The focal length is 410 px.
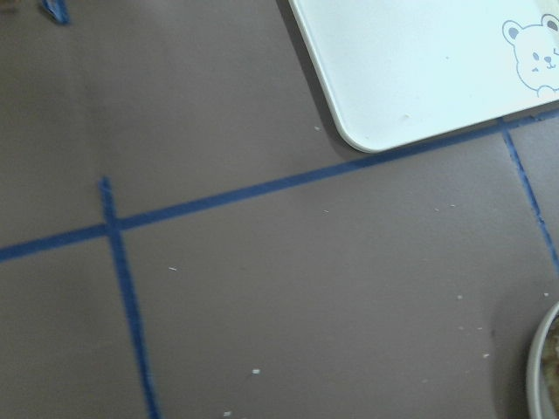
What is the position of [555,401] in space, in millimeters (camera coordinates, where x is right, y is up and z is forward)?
(251, -172, 366)

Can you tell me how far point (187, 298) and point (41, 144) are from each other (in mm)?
160

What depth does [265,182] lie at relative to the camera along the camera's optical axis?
35.1cm

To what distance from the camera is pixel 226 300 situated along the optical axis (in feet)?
1.048

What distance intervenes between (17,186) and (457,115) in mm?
405

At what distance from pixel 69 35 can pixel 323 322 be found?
0.315m

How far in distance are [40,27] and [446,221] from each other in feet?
1.298

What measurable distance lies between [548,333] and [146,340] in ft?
1.177

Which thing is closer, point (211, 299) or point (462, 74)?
point (211, 299)

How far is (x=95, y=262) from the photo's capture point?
0.299 metres

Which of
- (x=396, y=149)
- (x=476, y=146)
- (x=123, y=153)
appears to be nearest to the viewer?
(x=123, y=153)

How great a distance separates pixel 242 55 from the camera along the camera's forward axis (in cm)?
37.2

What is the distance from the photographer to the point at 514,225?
0.419 metres

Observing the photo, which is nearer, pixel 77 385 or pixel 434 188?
pixel 77 385

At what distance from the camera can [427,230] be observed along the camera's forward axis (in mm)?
387

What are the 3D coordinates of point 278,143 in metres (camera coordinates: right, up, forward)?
(-0.002, 0.061, 0.362)

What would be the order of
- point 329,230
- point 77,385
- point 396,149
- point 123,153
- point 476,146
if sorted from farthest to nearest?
point 476,146
point 396,149
point 329,230
point 123,153
point 77,385

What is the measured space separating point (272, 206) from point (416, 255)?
14.3cm

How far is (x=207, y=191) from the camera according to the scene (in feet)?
1.097

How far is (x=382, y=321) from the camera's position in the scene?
1.158ft

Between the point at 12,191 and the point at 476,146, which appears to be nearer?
the point at 12,191

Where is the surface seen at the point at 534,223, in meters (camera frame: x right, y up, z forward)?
(0.269, -0.012, 0.428)

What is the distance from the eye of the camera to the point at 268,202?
1.139ft
